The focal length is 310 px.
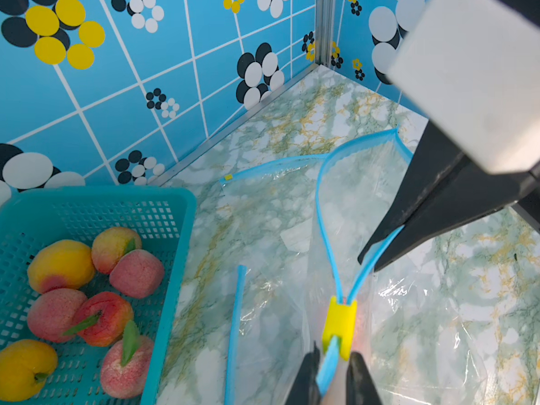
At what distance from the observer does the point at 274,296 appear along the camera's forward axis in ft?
1.669

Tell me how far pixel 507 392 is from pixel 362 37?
772mm

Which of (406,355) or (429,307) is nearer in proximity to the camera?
(406,355)

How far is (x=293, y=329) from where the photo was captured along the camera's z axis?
0.478 metres

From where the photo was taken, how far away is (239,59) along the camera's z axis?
2.252 ft

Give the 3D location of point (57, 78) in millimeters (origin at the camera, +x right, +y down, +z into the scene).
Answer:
(-278, -158, 470)

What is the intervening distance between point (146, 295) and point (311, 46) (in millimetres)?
708

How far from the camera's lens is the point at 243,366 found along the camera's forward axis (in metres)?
0.457

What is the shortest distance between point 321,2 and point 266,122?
334 millimetres

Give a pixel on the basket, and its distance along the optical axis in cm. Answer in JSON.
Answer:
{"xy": [111, 194], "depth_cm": 51.7}

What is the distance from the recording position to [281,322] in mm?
485

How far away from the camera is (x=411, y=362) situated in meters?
0.432

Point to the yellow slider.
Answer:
[340, 327]

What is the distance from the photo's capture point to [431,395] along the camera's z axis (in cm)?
40.6

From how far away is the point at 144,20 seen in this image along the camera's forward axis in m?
0.506

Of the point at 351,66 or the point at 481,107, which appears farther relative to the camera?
the point at 351,66

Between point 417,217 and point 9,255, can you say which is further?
point 9,255

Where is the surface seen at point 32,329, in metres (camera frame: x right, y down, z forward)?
(-0.303, 0.155, 0.472)

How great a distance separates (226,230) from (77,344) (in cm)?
25.5
